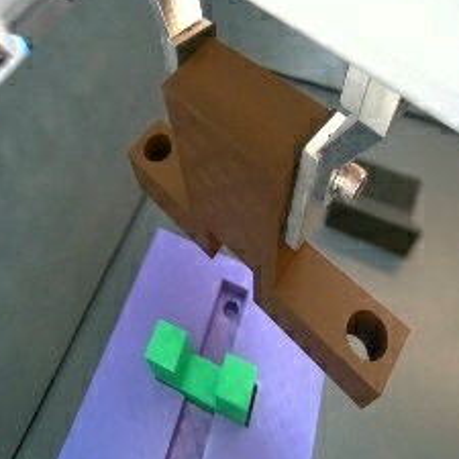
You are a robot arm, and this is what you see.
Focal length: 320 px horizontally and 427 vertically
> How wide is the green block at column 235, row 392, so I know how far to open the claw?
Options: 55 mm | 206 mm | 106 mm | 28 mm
28 mm
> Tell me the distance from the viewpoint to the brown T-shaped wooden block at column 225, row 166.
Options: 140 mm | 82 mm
140 mm
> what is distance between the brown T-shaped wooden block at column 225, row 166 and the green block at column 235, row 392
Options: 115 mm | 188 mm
188 mm
